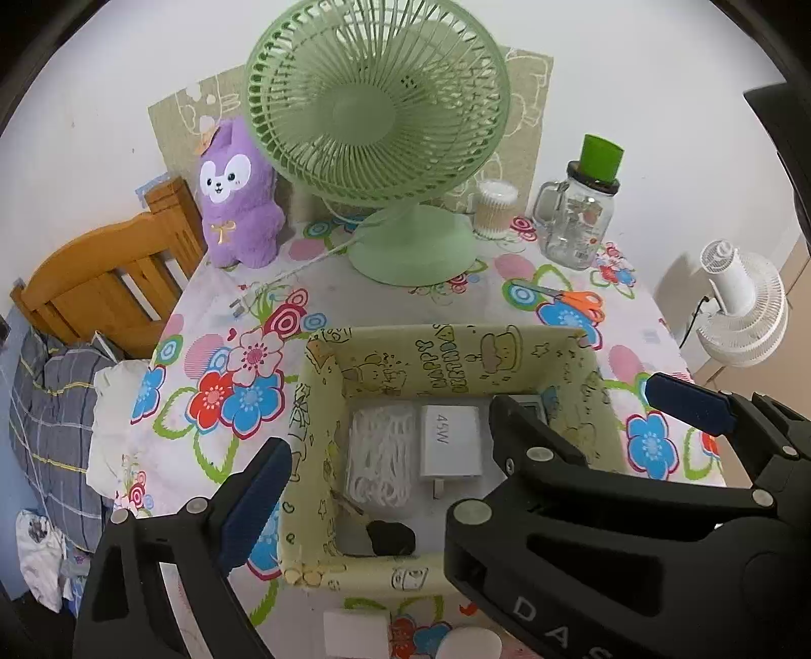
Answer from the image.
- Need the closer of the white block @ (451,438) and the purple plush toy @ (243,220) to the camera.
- the white block
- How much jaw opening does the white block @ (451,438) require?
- 4.5 centimetres
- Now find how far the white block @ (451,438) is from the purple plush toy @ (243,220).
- 36.2 centimetres
